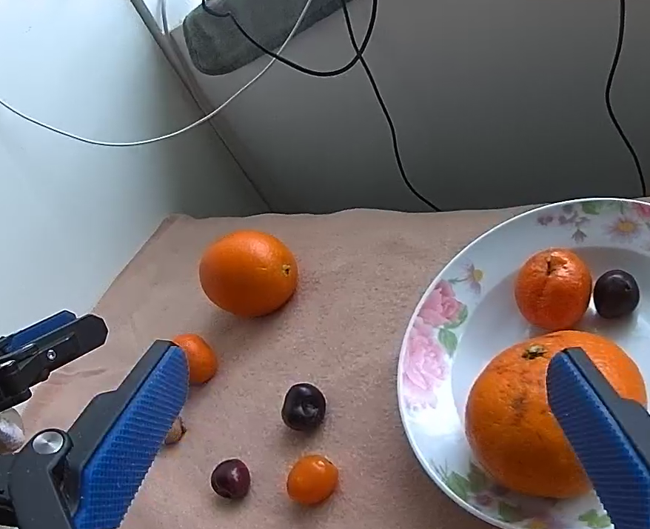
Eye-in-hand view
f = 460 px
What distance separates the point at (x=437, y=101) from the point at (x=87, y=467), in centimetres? Estimated: 41.9 cm.
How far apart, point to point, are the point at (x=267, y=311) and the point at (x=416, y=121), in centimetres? ~24.7 cm
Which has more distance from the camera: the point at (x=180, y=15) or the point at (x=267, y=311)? The point at (x=180, y=15) is further away.
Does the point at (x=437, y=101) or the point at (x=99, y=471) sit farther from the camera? The point at (x=437, y=101), by depth.
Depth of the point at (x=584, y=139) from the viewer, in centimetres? Around 36.4 cm.
